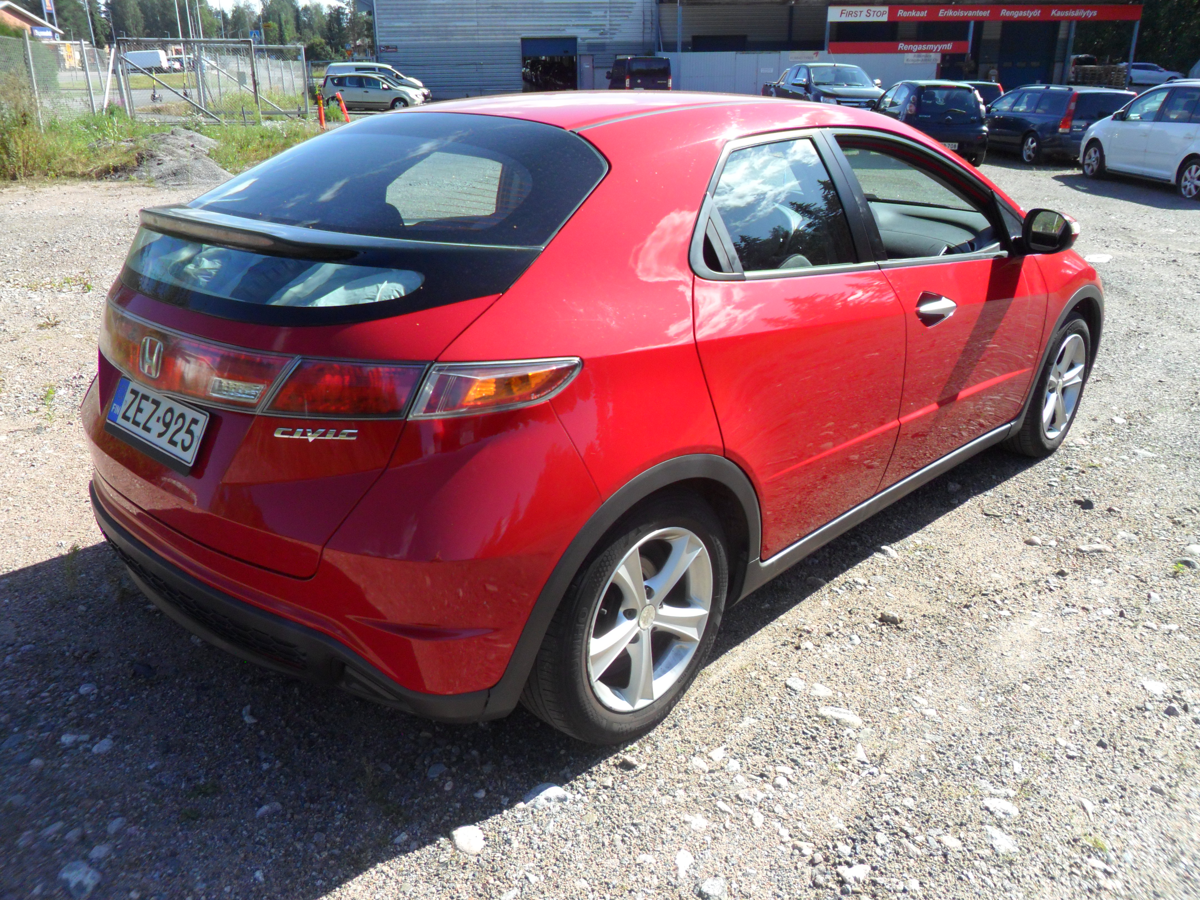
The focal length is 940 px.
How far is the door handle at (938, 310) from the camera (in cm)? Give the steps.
Edges: (916, 308), (955, 308)
Real size ≈ 12.3 cm
Apparent size = 955 − 916 = 39 px
Depth = focal length × real size / apparent size = 940 × 12.3 / 39 = 296.5 cm
